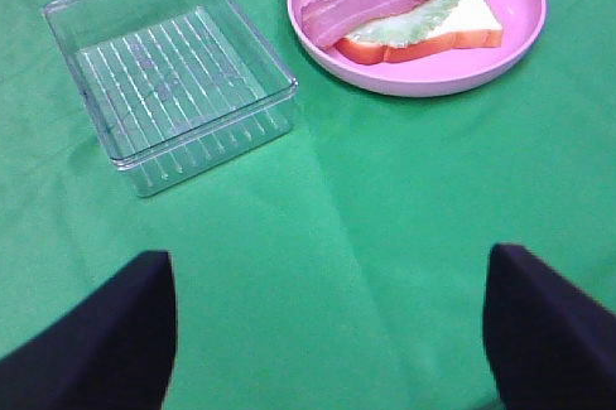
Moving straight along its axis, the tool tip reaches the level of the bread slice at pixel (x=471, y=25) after 15.5 in.
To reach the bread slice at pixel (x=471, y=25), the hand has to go right.
